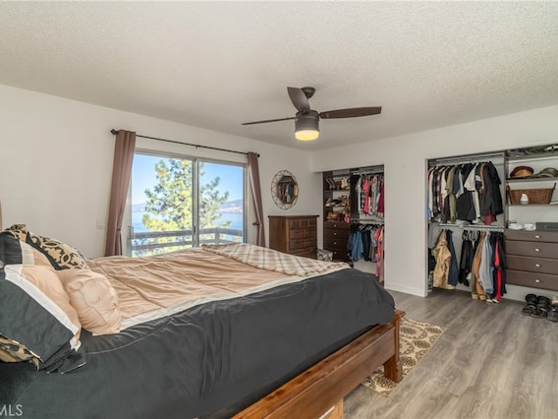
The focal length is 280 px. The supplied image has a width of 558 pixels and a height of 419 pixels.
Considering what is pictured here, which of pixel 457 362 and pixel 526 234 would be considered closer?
pixel 457 362

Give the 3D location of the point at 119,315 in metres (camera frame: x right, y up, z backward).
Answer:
(-0.69, -0.45, -1.19)

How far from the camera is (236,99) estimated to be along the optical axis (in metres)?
2.98

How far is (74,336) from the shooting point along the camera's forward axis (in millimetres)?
934

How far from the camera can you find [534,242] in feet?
11.6

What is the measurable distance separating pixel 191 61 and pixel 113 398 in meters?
2.20

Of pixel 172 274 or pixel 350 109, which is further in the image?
pixel 350 109

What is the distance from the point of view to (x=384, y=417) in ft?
5.84

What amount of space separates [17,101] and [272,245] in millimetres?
3678

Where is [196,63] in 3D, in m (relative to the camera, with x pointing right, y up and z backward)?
(-0.65, 1.16, -2.23)

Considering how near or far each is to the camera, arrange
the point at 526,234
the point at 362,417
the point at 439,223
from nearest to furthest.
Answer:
the point at 362,417 < the point at 526,234 < the point at 439,223

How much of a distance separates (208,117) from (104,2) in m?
2.02

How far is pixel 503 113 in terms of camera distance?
3.57 meters

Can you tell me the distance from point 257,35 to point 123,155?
2244 mm

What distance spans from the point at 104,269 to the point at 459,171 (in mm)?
4494

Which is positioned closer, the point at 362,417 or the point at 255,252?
the point at 362,417

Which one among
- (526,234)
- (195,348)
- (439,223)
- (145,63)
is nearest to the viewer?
(195,348)

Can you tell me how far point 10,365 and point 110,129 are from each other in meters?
3.01

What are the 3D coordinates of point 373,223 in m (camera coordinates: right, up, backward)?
(1.74, -0.26, -5.31)

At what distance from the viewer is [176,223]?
3.83 m

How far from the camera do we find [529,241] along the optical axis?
3.56 meters

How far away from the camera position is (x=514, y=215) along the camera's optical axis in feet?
13.1

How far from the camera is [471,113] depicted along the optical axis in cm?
353
